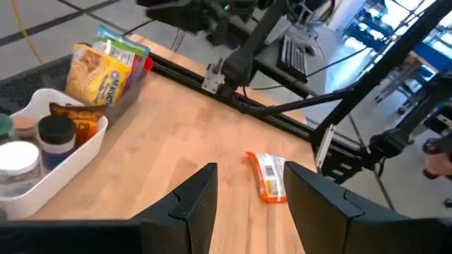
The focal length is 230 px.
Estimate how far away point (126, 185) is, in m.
0.441
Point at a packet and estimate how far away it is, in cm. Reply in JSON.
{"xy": [269, 162], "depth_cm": 60.8}
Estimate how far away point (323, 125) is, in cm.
78.6
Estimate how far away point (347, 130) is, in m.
3.059
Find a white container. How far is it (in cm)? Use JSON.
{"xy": [21, 205], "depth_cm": 30.5}
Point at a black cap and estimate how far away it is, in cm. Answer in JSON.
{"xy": [55, 125], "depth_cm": 33.6}
